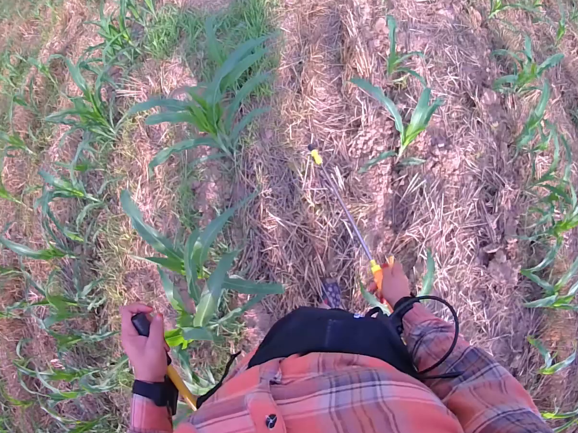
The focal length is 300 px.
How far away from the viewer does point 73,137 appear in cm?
128.7

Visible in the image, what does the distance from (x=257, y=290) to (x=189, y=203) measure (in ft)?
1.80

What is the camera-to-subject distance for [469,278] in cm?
114.5

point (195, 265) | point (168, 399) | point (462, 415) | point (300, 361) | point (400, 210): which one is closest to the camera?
point (462, 415)

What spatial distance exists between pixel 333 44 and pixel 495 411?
5.327 feet

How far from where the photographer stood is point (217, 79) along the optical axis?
0.94 m

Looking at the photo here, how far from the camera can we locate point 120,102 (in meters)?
1.41

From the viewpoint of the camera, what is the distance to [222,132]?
1.18m

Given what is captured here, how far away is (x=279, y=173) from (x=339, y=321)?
1.00 meters

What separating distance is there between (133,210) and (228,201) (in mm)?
540

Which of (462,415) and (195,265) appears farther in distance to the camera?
(195,265)

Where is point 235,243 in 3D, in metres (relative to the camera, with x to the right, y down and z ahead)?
(-0.231, 0.116, 1.256)

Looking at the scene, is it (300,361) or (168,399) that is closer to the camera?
(300,361)

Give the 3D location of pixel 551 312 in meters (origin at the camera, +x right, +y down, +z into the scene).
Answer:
(1.327, 0.474, 0.994)

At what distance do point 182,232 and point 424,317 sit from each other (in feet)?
3.46

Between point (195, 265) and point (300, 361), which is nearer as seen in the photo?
point (300, 361)

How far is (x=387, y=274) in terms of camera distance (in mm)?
562

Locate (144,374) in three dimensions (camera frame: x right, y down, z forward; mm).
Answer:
(-203, 212, 330)

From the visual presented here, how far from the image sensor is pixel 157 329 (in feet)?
1.18

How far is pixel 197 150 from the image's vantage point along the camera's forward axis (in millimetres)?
1301

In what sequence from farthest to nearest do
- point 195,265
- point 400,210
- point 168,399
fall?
point 400,210
point 195,265
point 168,399

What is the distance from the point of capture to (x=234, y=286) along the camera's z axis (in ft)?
3.04

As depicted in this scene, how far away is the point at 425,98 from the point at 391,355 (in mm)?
1023
